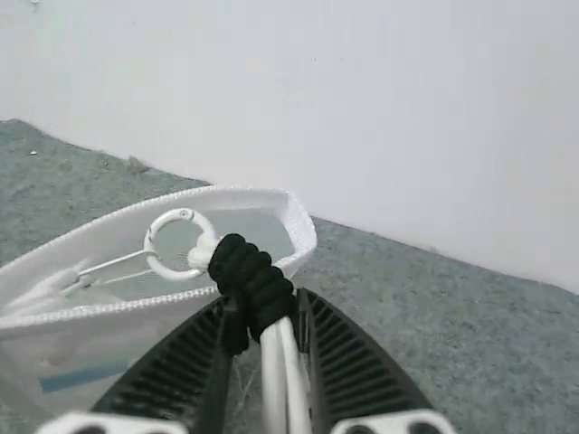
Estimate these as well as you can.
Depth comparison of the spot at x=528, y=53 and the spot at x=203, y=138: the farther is the spot at x=203, y=138.
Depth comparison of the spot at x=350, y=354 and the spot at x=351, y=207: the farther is the spot at x=351, y=207.
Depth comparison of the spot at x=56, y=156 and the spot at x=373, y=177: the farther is the spot at x=56, y=156.
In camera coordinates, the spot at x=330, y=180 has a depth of 49.1 cm.
